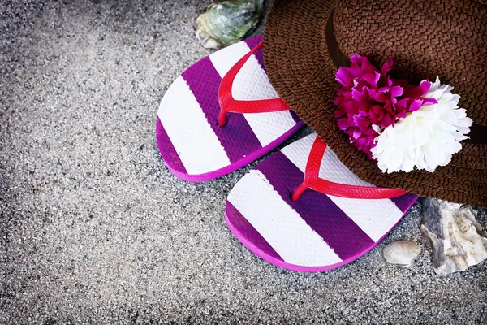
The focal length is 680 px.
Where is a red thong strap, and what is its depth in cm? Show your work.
Pixel: (334, 186)
Edge pixels: (305, 171), (405, 193)
Span in pixels = sqrt((405 - 305)^2 + (193 - 171)^2) = 102 px
Physical span ≈ 7.2 cm
Distance from the camera = focal length * physical span / span in pixels = 680 * 7.2 / 102 = 48.0 cm
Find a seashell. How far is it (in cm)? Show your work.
Pixel: (401, 253)
Edge pixels: (382, 255), (420, 249)
Span in pixels = sqrt((420 - 382)^2 + (255 - 249)^2) = 38 px
Physical span ≈ 2.9 cm
Distance from the camera = focal length * physical span / span in pixels = 680 * 2.9 / 38 = 51.9 cm
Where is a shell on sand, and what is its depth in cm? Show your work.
Pixel: (453, 236)
Edge pixels: (430, 198), (469, 266)
Span in pixels = sqrt((469 - 430)^2 + (266 - 198)^2) = 78 px
Physical span ≈ 5.9 cm
Distance from the camera = focal length * physical span / span in pixels = 680 * 5.9 / 78 = 51.4 cm
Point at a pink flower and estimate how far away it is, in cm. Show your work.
Pixel: (373, 101)
Edge pixels: (337, 117), (425, 80)
Span in pixels = sqrt((425 - 337)^2 + (117 - 80)^2) = 95 px
Physical span ≈ 6.1 cm
Distance from the camera = focal length * physical span / span in pixels = 680 * 6.1 / 95 = 43.7 cm
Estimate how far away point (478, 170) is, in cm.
46.4
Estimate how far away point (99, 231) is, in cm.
52.0
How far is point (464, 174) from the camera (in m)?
0.463
